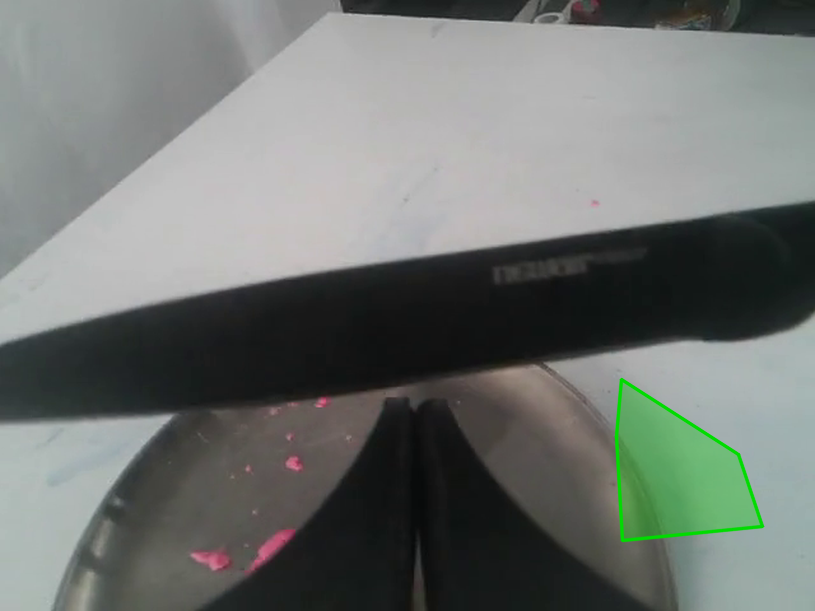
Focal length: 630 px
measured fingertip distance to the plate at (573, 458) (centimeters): 18.9
